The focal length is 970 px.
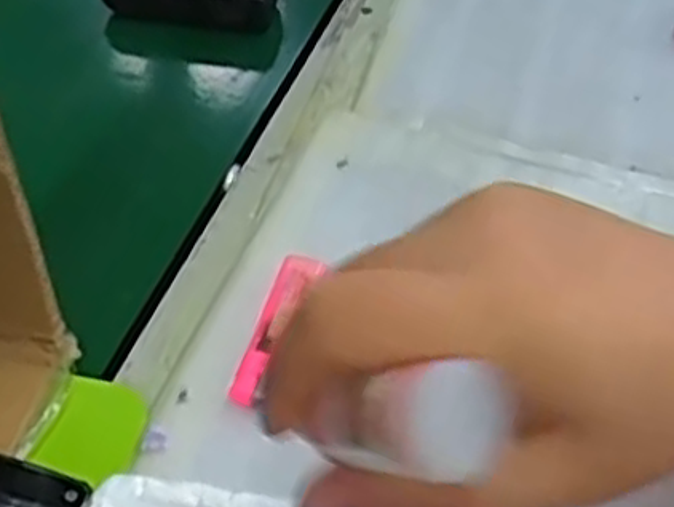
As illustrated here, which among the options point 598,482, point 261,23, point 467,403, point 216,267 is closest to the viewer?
point 467,403

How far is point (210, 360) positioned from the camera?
430 millimetres

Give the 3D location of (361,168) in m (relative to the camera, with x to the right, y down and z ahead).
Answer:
(0.013, -0.045, 0.511)

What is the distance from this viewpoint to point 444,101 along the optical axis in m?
0.558

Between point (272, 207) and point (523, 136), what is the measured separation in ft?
0.496

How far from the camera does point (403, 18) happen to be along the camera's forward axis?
0.608m

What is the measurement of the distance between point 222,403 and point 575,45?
331 millimetres

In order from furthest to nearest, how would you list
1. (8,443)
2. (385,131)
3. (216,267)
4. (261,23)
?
(261,23) > (385,131) > (216,267) > (8,443)

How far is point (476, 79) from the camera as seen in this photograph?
576mm

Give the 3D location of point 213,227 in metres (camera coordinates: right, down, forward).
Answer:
(-0.061, -0.013, 0.489)

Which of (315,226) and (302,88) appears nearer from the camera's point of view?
(315,226)

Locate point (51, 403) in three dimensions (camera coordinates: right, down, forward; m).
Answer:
(-0.112, 0.058, 0.401)

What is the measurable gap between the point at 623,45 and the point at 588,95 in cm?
5.8

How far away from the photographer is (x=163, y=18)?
2.022ft

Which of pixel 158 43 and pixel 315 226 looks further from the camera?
pixel 158 43

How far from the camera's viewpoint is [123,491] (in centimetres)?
36.6

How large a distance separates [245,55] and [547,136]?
0.670 ft

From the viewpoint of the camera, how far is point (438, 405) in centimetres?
19.7

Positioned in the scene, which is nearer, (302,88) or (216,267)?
(216,267)

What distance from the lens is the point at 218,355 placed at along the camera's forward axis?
431 mm

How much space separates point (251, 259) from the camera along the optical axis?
1.549ft

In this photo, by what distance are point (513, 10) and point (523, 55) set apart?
4.5 cm

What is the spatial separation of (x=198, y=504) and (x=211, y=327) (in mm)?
100
